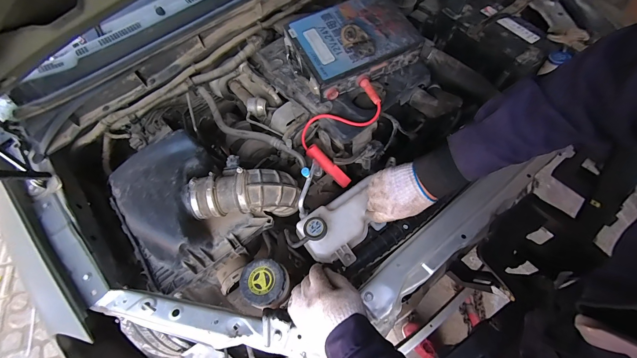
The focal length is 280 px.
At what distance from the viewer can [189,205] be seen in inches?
22.59

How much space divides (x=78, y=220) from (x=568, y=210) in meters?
2.211

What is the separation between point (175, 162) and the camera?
2.010 feet

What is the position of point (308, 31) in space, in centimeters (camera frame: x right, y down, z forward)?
(-2.6, -37.2, 70.9)

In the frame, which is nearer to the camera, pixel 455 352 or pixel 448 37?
pixel 455 352

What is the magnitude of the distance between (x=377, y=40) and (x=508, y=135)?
0.420 m

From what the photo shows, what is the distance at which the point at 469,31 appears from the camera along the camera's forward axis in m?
0.823

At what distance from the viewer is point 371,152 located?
2.200ft

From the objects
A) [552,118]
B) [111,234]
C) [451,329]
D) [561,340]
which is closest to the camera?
[561,340]

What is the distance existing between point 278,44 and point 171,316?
29.23 inches

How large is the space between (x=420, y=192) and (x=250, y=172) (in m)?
0.340

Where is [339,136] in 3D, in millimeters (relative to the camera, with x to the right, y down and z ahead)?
(53, -105, 693)

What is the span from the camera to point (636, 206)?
160.7cm

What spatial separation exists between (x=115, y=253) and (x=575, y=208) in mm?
2155

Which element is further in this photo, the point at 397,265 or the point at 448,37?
the point at 448,37

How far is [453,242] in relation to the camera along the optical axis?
21.97 inches

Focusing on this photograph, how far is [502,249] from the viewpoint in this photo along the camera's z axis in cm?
62.6

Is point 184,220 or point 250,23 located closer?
point 184,220

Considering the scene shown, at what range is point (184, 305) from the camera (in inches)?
20.43

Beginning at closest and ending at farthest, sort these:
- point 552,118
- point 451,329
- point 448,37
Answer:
point 552,118, point 448,37, point 451,329

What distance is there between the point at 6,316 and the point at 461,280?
2175 mm

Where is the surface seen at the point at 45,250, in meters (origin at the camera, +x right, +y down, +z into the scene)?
(-0.539, 0.141, 0.554)

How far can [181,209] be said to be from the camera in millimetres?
569
